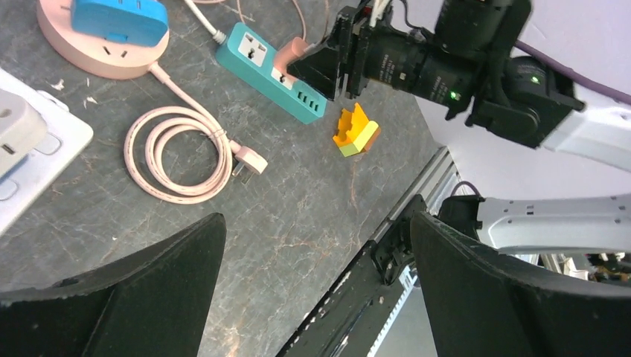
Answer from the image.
Which of the two, the teal power strip at pixel [246, 53] or the white power strip at pixel [29, 178], is closer to the gripper's fingertips right now?
Answer:
white power strip
Keeping the teal power strip at pixel [246, 53] where it is, which way must the blue plastic plug at pixel [128, 21] be moved to reach it, right or left?
Answer:
right
To bring the blue plastic plug at pixel [128, 21] over to the white power strip at pixel [29, 178], does the robot need to move it down or up in the image?
Answer:
down
